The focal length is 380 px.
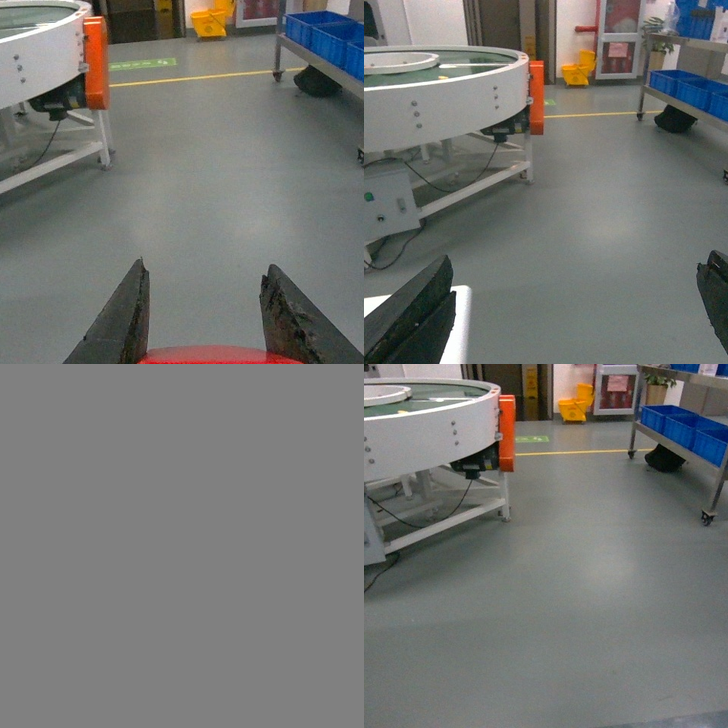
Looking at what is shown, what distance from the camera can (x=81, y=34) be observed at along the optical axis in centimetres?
177.6

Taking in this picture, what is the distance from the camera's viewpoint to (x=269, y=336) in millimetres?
87

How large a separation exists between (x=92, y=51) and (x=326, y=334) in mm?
1907

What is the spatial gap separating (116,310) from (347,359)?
0.142 ft

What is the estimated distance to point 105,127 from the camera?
7.641ft

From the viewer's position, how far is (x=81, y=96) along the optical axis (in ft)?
6.03

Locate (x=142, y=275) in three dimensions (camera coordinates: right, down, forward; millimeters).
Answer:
(-9, 22, 88)

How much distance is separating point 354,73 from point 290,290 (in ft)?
7.71

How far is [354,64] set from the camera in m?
2.15

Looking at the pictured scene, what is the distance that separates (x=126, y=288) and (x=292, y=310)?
3.4 centimetres

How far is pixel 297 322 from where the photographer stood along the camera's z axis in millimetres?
74

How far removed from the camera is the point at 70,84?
5.960 feet

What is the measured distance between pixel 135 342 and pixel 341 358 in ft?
0.13

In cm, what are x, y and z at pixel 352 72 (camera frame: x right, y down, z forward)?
(95.4, -61.7, 218.2)

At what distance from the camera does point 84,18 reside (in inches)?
71.65

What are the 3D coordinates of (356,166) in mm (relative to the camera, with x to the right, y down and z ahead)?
(944, -82, 2108)

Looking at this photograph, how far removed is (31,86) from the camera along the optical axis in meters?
1.53

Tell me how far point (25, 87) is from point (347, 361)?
1.63 meters
